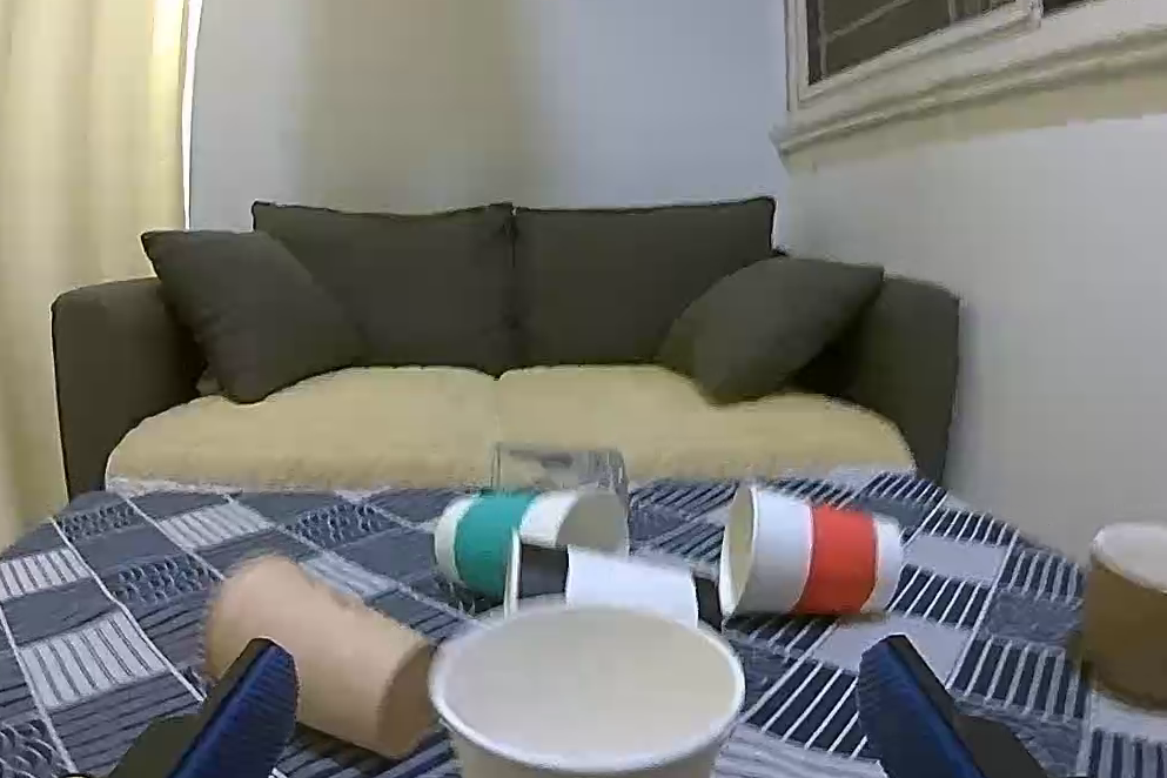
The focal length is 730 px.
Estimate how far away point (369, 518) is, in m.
0.535
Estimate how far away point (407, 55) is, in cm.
142.6
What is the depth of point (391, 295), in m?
1.351
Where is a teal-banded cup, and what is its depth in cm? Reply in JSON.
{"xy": [476, 532], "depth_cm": 39.2}
